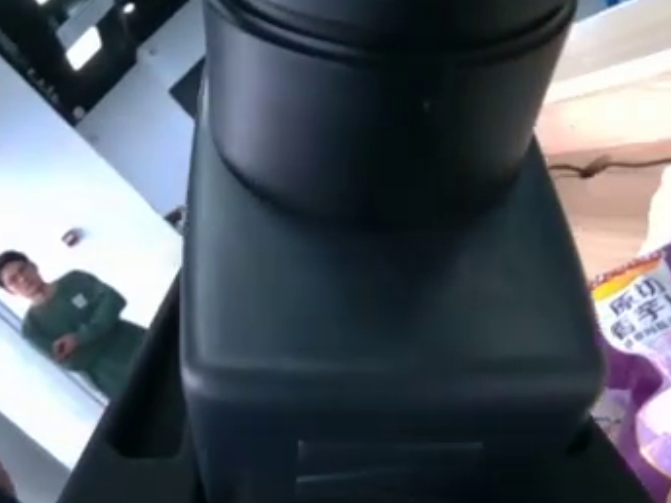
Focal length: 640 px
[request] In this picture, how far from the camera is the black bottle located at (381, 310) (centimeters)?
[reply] 6cm
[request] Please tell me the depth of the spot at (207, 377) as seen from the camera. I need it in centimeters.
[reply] 6cm
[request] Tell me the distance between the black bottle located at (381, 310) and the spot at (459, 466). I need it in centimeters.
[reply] 2cm
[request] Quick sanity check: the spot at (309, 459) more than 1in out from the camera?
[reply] Yes
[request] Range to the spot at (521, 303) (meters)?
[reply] 0.06m
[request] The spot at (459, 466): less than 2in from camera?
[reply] No
